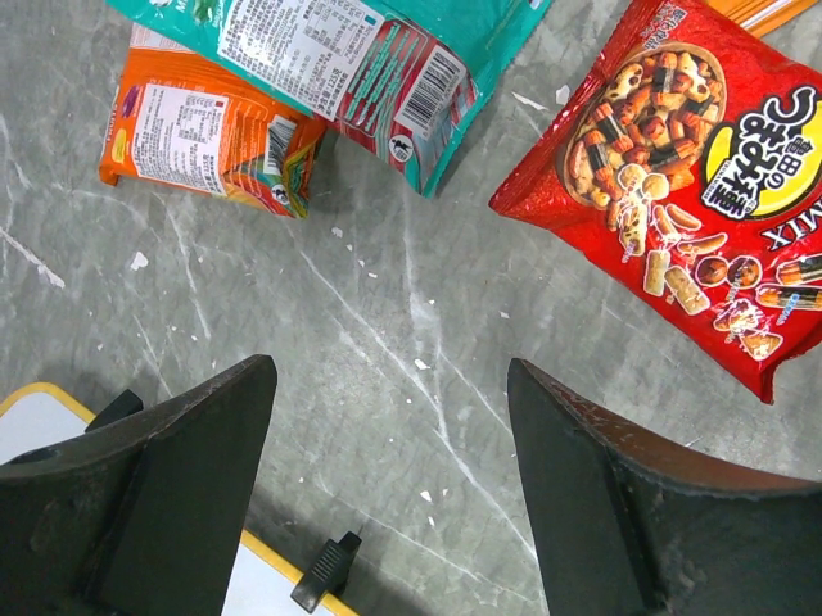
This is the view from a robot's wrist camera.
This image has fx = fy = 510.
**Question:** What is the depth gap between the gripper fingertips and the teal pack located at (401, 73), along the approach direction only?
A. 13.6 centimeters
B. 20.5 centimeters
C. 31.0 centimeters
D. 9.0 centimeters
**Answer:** A. 13.6 centimeters

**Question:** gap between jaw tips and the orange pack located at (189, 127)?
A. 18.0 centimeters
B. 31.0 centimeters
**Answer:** A. 18.0 centimeters

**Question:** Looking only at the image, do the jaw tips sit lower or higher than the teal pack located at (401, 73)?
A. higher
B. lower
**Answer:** B. lower

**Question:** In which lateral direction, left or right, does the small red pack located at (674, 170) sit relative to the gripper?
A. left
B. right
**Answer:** B. right

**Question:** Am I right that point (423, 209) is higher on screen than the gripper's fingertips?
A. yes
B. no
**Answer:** A. yes

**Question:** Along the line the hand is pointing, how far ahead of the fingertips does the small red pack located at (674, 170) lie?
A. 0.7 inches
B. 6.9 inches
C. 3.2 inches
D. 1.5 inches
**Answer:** C. 3.2 inches

